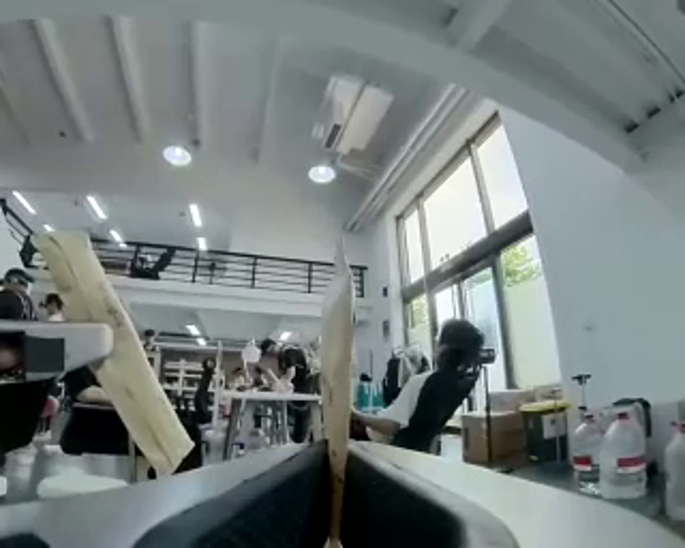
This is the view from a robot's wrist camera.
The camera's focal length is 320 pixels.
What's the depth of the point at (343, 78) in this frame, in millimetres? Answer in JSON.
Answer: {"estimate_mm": 4457}
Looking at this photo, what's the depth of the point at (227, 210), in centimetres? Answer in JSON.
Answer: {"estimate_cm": 654.3}
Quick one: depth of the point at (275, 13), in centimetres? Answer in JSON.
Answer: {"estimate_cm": 123.4}
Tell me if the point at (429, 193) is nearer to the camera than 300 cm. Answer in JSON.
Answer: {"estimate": false}
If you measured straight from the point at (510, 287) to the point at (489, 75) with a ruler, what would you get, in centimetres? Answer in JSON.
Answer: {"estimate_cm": 295.6}
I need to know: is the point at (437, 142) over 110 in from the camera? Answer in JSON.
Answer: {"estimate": true}
